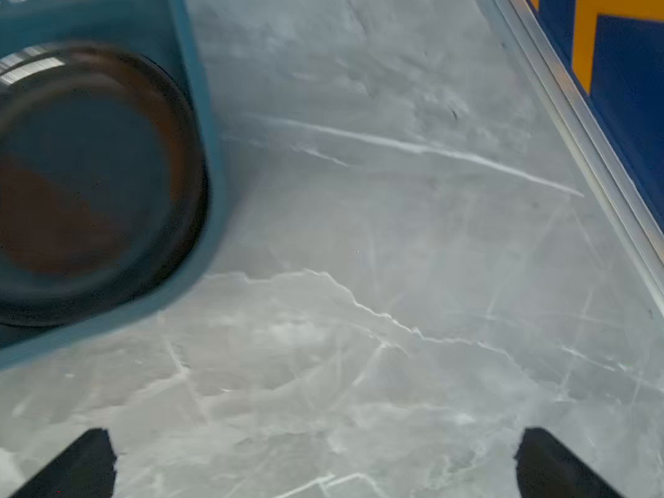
What's the distance to the spot at pixel <235, 430> from the camera position (mm)? Answer in JSON.
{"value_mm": 238}

Estimate the real-world distance between the spot at pixel <377, 432> and the spot at pixel <235, 430>. Measure in mm. Answer in JSON.
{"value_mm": 79}

What's the camera's distance to the spot at pixel <585, 95> (mm)? Answer in JSON.
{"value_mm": 347}

Which lies at the greater depth: the spot at pixel <128, 224> or the spot at pixel <504, 371>? Answer in JSON.
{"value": "spot at pixel <504, 371>"}

Is distance camera to the spot at pixel <516, 96> smaller than 500 millimeters? Answer in JSON.
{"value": true}

What's the distance between the spot at pixel <504, 371> and the spot at pixel <516, 96> (mm)? Answer in JSON.
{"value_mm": 173}

Quick check: how far is the spot at pixel <526, 317> from the spot at pixel <585, 95> (mm)? Answer in JSON.
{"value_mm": 202}

Could you estimate how far the spot at pixel <377, 432> is from the camera (mm)? Answer in JSON.
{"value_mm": 245}

